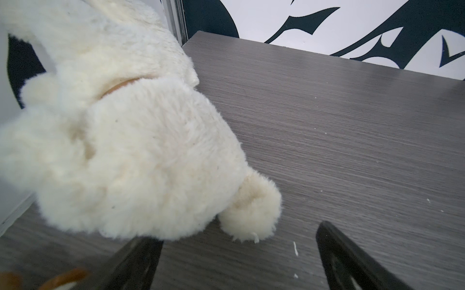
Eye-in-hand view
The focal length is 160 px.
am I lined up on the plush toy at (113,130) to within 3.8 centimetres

no

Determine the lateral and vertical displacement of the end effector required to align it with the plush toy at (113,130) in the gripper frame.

left by 6.1 centimetres, up by 5.5 centimetres

